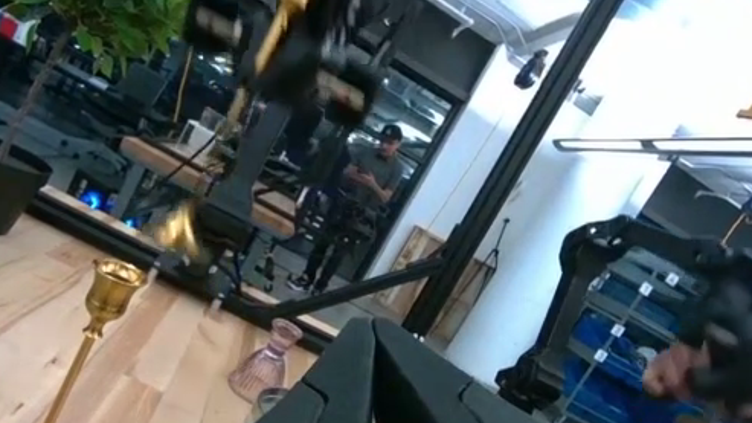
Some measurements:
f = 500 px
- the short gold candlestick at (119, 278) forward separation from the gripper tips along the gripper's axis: 17.7 centimetres
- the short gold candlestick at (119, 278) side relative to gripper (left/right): left
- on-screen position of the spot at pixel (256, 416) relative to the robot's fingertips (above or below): below
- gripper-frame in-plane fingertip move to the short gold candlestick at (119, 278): left by 13.7 centimetres, down by 5.8 centimetres
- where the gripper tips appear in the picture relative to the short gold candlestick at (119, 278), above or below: below
